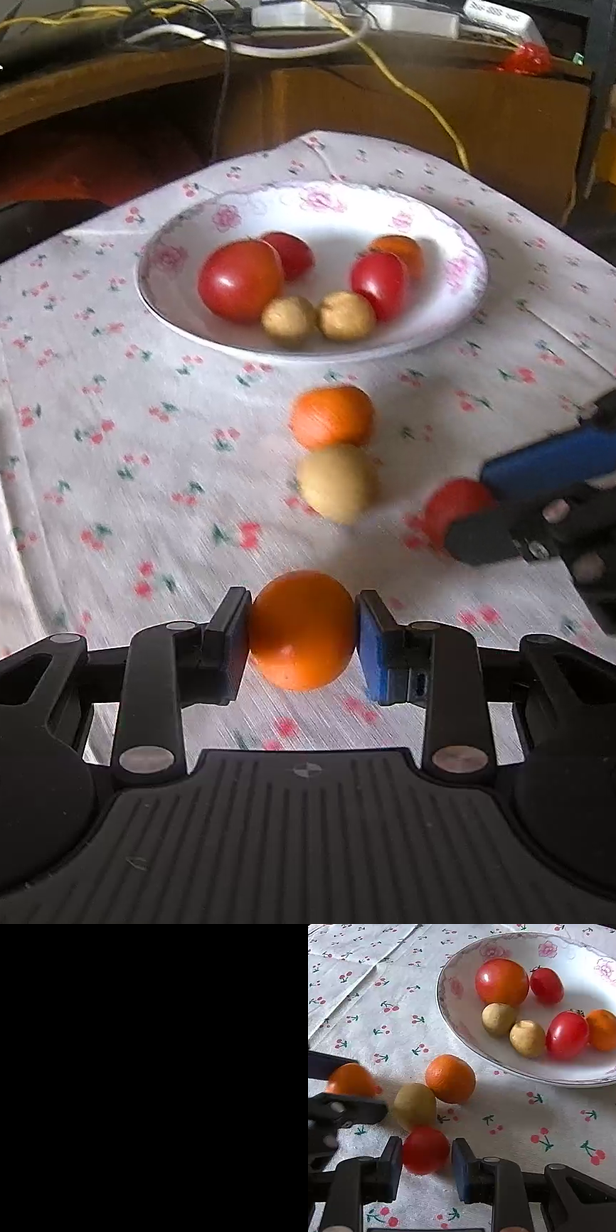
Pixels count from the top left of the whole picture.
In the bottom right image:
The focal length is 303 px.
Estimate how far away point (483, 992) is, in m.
0.224
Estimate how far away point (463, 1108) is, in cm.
19.9
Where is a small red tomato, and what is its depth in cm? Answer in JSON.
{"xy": [425, 1149], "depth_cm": 14.6}
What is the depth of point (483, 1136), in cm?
18.5
